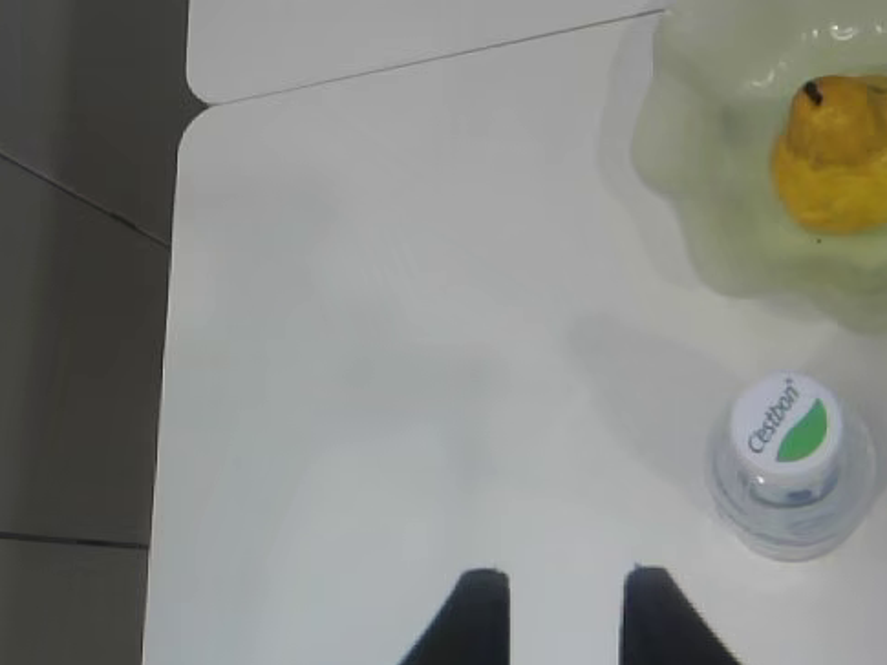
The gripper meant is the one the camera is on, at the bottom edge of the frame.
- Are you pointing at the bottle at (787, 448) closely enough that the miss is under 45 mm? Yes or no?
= No.
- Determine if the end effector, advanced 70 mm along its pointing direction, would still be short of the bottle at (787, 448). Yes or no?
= Yes.
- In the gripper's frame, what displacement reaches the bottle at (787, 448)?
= Right by 66 mm, down by 33 mm, forward by 135 mm.
